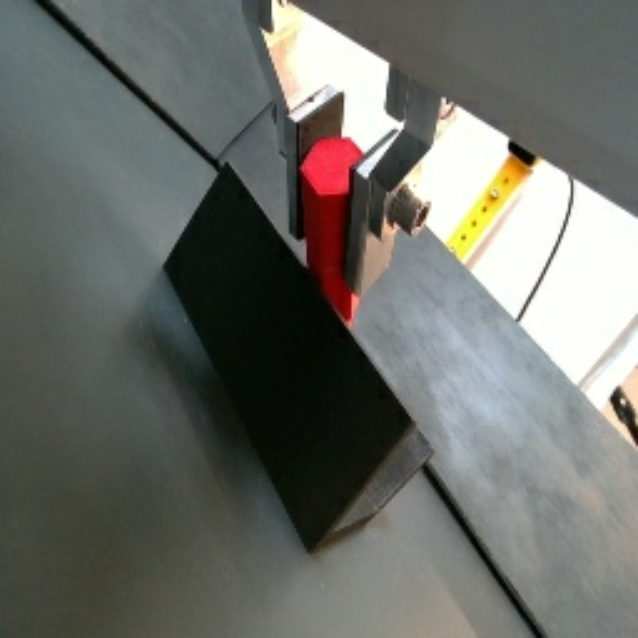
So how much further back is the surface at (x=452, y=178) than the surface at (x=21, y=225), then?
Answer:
I'd say 45.6cm.
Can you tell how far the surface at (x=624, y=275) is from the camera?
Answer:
Estimated at 46.8cm.
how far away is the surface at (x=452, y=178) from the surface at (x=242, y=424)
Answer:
I get 52.1cm.
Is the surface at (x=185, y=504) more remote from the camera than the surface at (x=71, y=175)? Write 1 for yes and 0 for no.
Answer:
0
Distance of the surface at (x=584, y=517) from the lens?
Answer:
About 33.1cm.
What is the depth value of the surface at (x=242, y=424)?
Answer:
The camera is 14.8cm from the surface at (x=242, y=424).
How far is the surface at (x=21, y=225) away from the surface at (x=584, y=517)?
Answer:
I get 41.4cm.
